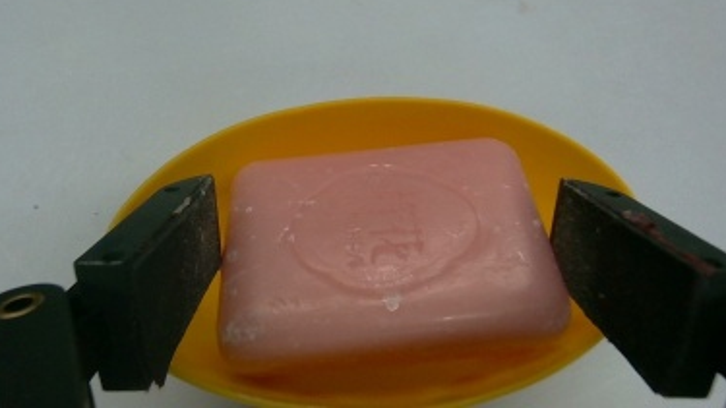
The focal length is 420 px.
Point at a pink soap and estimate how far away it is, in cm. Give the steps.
Position in the image: (390, 258)
Opposite edges: (223, 271), (545, 236)
Span in pixels = sqrt((545 - 223)^2 + (271 - 236)^2) = 324 px
Real span ≈ 7.1 cm
Depth = focal length * real span / span in pixels = 420 * 7.1 / 324 = 9.2 cm
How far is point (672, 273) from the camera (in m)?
0.063
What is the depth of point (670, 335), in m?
0.064
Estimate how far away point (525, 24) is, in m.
0.206
